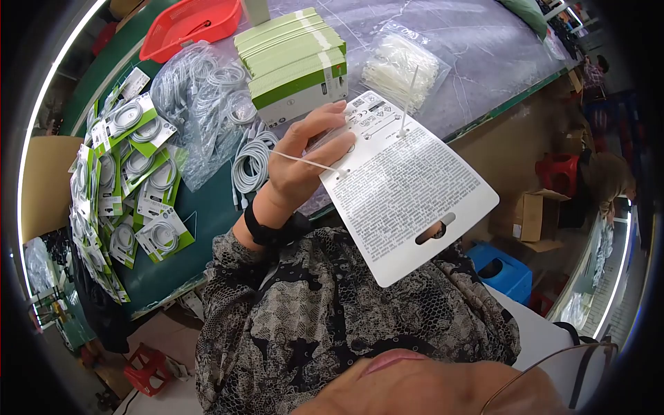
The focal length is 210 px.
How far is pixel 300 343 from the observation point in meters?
0.178

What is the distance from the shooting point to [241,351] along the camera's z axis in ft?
0.566

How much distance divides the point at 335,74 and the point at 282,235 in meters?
0.317

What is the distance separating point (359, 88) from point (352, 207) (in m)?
0.359

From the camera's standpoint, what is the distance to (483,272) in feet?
3.014

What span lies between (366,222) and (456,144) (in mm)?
1700

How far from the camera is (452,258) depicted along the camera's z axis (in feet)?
1.068

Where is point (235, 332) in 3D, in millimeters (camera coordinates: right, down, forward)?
(-113, 154, 200)

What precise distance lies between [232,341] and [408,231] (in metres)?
0.223

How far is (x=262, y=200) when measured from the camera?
0.273 metres

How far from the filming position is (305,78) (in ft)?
1.065

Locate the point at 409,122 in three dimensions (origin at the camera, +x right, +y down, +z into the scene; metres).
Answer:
(0.070, -0.072, 0.170)

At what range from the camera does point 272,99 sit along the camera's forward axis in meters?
0.341

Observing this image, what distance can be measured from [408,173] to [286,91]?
0.953ft

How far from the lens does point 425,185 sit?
13.9cm

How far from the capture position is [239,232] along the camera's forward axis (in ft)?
0.969

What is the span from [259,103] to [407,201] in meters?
0.317

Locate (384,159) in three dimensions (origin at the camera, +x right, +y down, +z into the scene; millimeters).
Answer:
(43, -35, 164)
